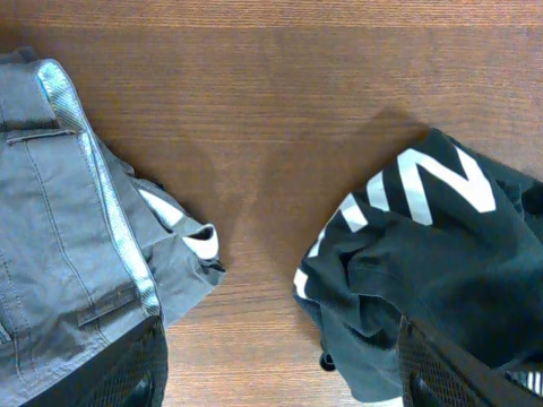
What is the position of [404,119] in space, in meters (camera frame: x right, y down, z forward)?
(0.127, -0.080, 0.345)

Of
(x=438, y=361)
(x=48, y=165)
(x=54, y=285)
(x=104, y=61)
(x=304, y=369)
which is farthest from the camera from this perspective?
(x=304, y=369)

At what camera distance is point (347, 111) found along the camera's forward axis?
0.343 metres

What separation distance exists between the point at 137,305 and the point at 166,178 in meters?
0.118

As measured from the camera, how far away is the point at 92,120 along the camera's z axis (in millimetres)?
340

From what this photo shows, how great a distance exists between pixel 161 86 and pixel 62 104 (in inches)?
3.43

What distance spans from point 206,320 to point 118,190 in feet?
0.509

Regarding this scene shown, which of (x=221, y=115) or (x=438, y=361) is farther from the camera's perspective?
(x=221, y=115)

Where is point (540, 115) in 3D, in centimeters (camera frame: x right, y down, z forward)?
(26.4, -8.6, 34.7)

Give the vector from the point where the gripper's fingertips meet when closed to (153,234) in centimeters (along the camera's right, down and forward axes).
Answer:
(-9.9, -0.8, 20.9)

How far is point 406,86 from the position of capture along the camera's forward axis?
13.45 inches

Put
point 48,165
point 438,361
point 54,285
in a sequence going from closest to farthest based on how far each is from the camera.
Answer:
point 438,361
point 48,165
point 54,285

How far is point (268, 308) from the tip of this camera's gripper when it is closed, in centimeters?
27.8

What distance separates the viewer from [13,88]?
0.859 feet

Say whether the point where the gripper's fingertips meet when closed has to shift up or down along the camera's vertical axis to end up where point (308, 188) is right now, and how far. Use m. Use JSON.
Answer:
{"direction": "up", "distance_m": 0.048}

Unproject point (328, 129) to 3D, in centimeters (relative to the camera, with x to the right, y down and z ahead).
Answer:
(5.4, -7.0, 34.5)

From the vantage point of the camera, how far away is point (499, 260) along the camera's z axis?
0.951 feet

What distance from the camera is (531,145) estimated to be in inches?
13.79

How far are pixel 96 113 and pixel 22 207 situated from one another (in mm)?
114

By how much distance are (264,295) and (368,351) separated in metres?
0.112

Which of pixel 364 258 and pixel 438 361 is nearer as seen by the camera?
pixel 438 361

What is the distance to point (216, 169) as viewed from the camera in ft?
1.140

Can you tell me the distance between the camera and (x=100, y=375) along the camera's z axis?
6.5 centimetres

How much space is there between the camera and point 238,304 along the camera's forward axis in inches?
14.29

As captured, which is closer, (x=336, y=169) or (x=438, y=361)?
(x=438, y=361)

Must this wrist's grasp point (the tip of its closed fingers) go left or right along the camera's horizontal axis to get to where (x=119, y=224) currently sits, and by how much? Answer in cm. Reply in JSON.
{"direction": "left", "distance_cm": 12.1}

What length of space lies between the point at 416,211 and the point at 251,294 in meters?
0.174
